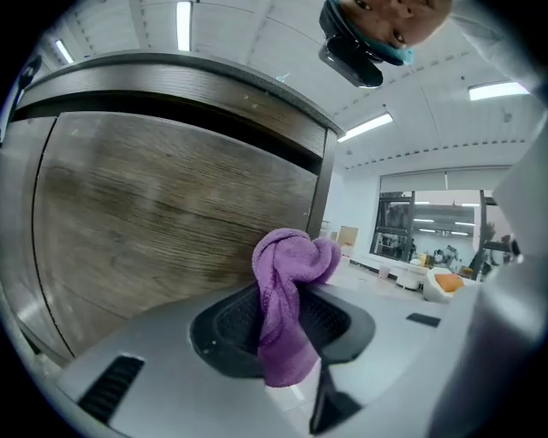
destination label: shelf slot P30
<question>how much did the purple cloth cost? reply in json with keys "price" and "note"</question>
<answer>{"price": null, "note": "can't tell the price from the photo"}</answer>
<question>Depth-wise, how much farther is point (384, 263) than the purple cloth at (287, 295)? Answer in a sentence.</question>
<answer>Point (384, 263) is farther by 239.1 centimeters.</answer>
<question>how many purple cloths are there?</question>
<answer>just one</answer>
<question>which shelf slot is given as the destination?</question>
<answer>the destination is shelf slot P30.</answer>
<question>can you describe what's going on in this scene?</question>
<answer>a gripper is holding a purple cloth in front of a wood-grain cabinet, seen through a wide fisheye lens. a person wearing something dark on their head is partly visible at the top, and behind is a bright white room with ceiling lights and large windows or glass panels.</answer>
